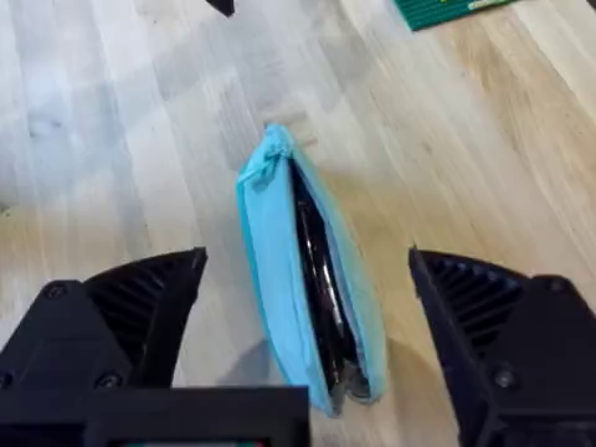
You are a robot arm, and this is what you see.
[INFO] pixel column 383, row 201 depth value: 0.433 meters
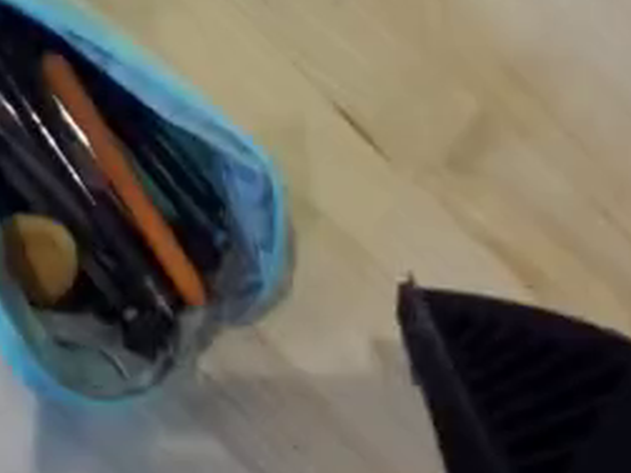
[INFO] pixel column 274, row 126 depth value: 0.396 meters
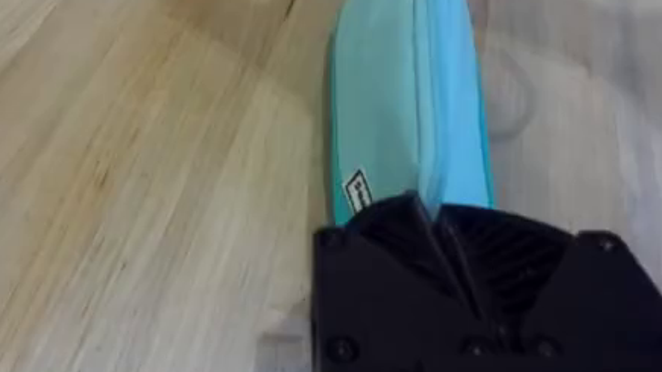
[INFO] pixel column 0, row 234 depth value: 0.258 meters
